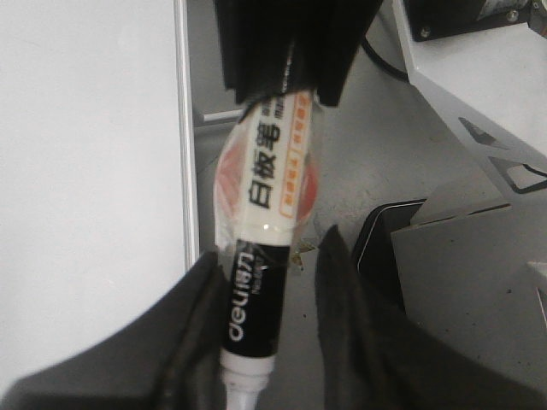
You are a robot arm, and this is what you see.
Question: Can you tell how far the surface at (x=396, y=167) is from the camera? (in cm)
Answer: 114.0 centimetres

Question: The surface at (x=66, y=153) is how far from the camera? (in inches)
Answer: 13.4 inches

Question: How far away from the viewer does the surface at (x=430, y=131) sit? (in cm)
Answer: 116.2 centimetres

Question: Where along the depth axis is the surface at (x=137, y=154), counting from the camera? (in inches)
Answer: 15.5 inches

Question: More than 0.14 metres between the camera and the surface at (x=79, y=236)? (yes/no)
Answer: Yes

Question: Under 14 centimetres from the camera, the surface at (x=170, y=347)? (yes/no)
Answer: Yes

